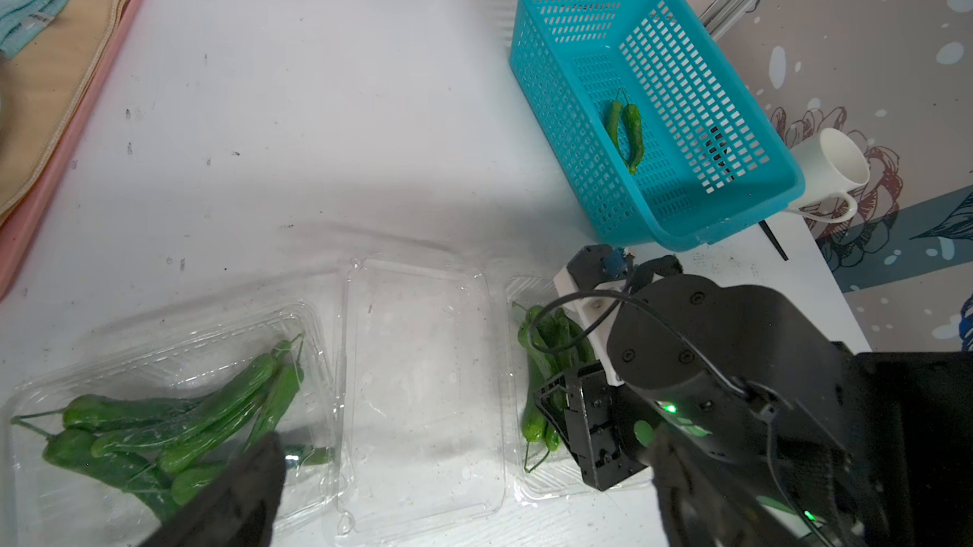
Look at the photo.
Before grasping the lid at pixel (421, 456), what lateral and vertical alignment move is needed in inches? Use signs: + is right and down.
[-1.3, +8.0]
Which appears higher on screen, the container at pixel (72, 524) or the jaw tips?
the jaw tips
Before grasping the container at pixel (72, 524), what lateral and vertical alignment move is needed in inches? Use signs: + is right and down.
[-9.9, +6.8]
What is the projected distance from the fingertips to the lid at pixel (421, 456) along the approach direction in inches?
5.3
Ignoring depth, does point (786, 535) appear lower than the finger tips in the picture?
yes
